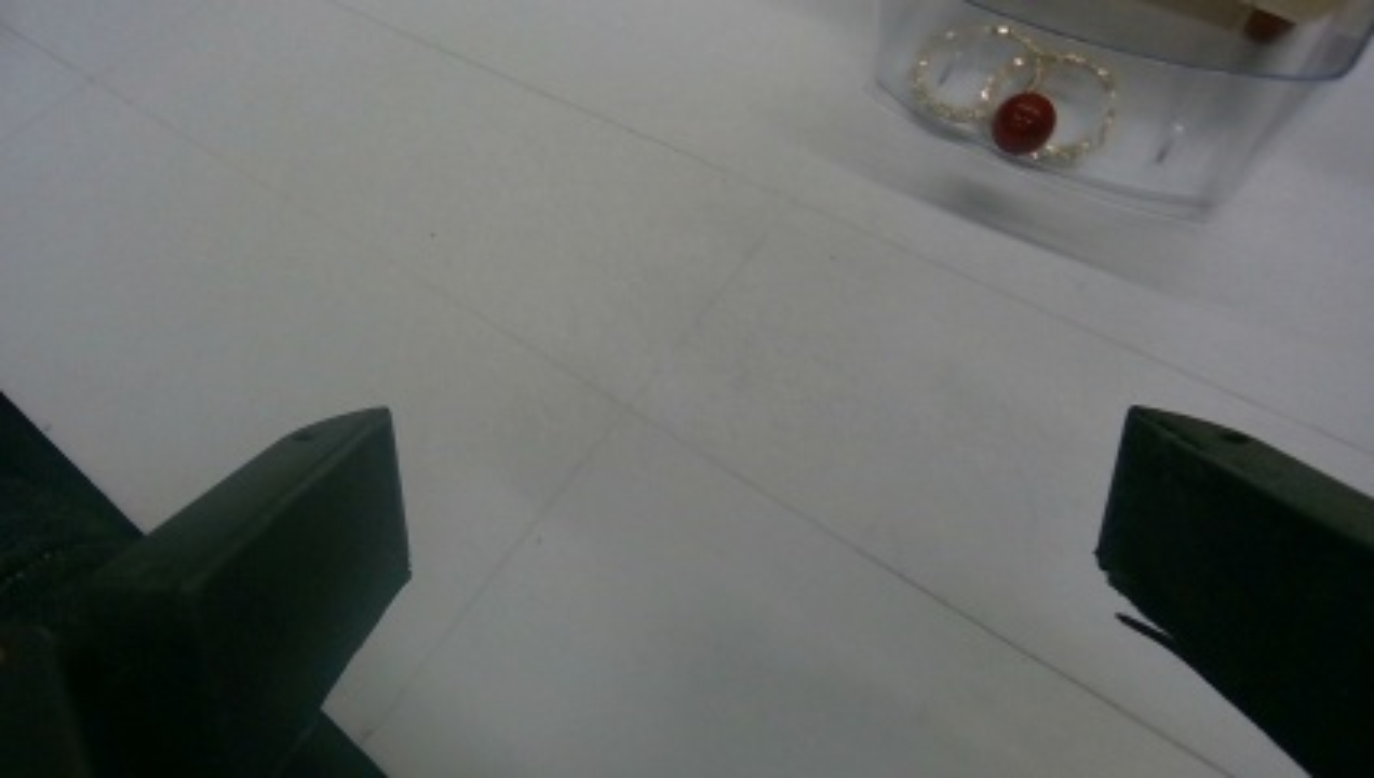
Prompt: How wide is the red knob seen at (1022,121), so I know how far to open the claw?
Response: approximately 16 mm

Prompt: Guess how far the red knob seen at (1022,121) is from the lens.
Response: approximately 200 mm

